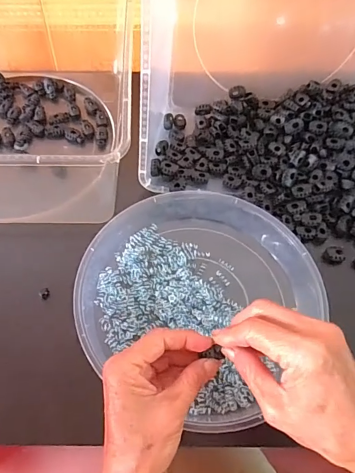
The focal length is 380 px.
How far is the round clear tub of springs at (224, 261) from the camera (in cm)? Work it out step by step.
Endpoints: (73, 298), (263, 422)
Physical size: about 23.3 cm
Size in pixels = sqrt((263 - 73)^2 + (422 - 298)^2) = 227 px
Depth = focal length * physical size / size in pixels = 380 * 23.3 / 227 = 39.0 cm
